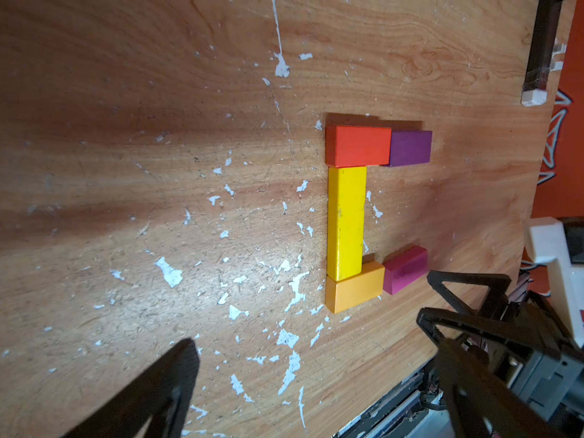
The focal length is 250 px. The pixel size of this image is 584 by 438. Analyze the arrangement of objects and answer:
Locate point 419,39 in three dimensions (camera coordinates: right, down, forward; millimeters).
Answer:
(116, -153, 209)

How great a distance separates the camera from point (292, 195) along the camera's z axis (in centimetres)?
18.5

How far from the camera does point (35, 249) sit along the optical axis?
12.7 cm

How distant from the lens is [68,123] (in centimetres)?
12.2

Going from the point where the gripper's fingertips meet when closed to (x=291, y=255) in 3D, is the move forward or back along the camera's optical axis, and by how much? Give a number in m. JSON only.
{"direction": "forward", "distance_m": 0.100}

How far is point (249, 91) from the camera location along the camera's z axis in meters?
0.154

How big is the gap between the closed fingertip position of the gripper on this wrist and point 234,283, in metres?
0.096

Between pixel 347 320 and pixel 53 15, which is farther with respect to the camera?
pixel 347 320

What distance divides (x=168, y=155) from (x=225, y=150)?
3.1 centimetres

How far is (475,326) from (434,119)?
0.189 metres

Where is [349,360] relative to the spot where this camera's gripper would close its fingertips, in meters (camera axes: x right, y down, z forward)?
(0.053, 0.095, 0.167)

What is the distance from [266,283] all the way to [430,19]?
10.31 inches

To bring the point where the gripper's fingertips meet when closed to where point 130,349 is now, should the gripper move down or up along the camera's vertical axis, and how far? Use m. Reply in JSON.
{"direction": "down", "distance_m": 0.024}

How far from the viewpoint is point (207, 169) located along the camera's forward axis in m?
0.153

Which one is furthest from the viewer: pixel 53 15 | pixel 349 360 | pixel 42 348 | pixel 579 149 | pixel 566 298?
pixel 579 149

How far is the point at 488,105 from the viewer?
0.290 meters

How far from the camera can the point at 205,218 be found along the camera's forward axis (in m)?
0.159

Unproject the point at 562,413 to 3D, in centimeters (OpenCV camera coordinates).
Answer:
(22.6, 15.3, 18.7)

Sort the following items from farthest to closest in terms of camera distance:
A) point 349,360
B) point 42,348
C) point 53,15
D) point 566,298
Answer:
point 349,360, point 566,298, point 42,348, point 53,15

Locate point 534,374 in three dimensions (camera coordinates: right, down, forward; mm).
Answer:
(178, 107, 166)

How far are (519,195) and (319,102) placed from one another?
1.465 ft

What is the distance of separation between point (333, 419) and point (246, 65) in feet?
1.074

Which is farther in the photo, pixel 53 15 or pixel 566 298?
pixel 566 298

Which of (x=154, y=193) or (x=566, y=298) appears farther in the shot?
(x=566, y=298)

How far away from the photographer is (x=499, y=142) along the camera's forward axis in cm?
32.2

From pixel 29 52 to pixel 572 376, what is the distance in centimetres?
36.0

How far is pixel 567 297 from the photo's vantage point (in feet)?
0.583
